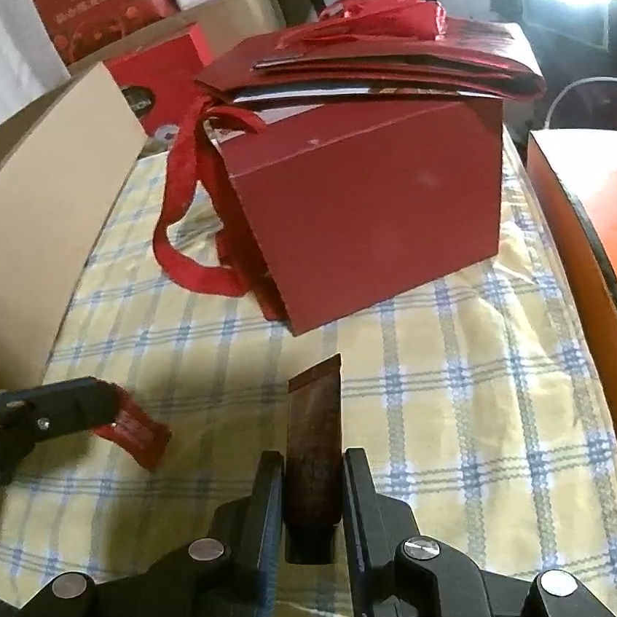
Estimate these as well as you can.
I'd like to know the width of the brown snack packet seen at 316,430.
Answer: 1.5 cm
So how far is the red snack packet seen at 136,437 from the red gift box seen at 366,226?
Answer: 14.0 cm
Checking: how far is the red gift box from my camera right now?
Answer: 18.7 cm
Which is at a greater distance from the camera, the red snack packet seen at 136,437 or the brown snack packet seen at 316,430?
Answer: The red snack packet
